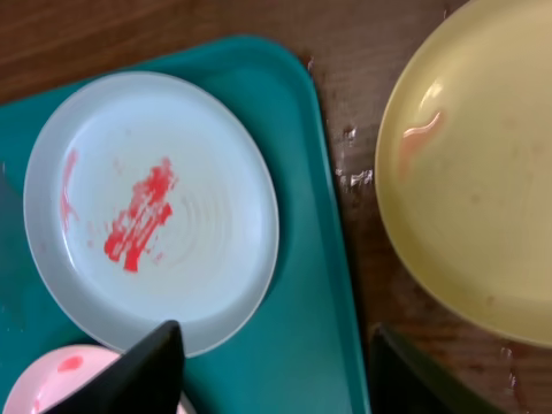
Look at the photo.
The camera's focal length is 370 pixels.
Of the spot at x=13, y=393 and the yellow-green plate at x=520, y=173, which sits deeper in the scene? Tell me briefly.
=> The spot at x=13, y=393 is the farther one.
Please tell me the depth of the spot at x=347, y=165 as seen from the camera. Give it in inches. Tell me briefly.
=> Looks like 8.9 in.
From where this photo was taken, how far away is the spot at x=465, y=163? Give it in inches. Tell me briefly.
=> I'd estimate 8.1 in.
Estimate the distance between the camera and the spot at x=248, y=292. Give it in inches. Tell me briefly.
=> Roughly 9.6 in.
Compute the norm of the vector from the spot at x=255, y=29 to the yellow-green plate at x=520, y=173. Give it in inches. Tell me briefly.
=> The distance is about 6.8 in.
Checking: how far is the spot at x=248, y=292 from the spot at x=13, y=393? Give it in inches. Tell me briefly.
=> It's about 9.4 in.
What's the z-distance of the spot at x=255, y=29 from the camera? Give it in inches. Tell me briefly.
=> Somewhere near 9.0 in.
